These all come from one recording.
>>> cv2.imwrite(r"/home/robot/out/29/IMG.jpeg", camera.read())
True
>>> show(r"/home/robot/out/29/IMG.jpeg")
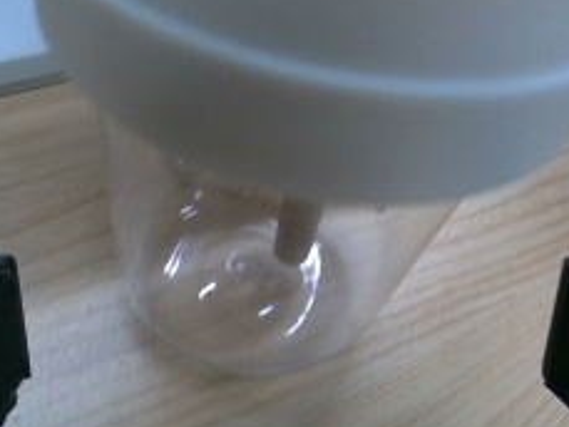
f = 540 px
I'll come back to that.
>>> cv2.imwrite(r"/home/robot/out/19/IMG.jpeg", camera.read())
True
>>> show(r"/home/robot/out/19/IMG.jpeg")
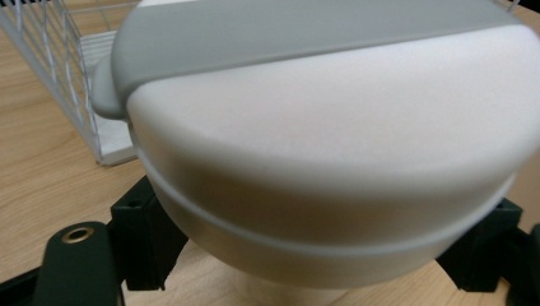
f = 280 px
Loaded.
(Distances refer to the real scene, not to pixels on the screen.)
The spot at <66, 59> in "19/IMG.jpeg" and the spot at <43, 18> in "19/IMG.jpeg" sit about 0.026 m from each other.
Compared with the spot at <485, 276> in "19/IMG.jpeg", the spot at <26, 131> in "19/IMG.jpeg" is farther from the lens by 0.126 m.
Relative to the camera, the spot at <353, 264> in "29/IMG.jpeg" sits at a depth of 0.167 m.
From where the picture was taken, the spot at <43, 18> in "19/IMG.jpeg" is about 0.172 m away.
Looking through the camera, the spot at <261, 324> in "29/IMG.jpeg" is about 0.148 m away.
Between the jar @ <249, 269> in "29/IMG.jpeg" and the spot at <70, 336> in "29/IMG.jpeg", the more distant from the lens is the jar @ <249, 269> in "29/IMG.jpeg".
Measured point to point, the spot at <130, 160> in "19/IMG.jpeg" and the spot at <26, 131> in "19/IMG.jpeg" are 0.085 m apart.
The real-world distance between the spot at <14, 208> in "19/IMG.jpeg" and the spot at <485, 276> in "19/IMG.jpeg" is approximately 0.225 m.
